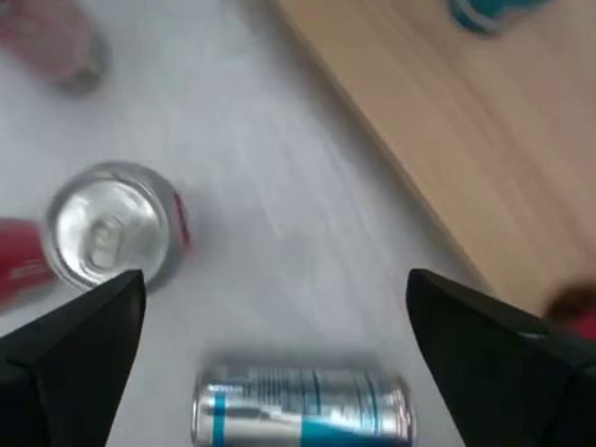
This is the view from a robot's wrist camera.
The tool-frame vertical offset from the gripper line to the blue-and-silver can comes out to 14 cm down.
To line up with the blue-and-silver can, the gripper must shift right.
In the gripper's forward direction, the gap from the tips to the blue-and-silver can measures 10 cm.
